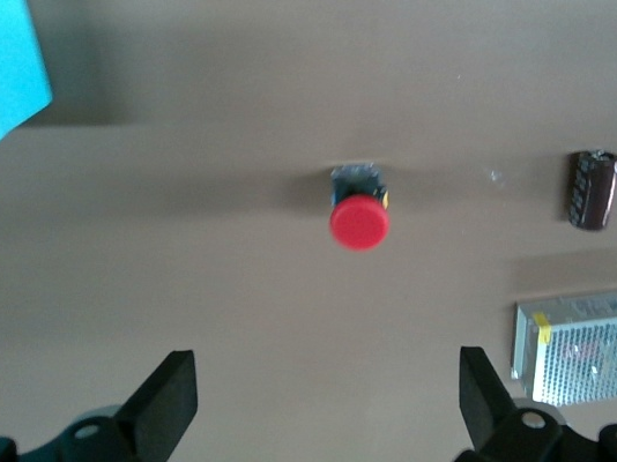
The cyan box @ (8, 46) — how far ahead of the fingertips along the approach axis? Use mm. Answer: 118 millimetres.
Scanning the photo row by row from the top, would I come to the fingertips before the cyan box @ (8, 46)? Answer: No.
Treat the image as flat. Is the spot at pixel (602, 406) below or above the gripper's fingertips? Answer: Below.
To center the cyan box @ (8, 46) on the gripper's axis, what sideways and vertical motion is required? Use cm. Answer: Left 20.3 centimetres, up 13.9 centimetres.
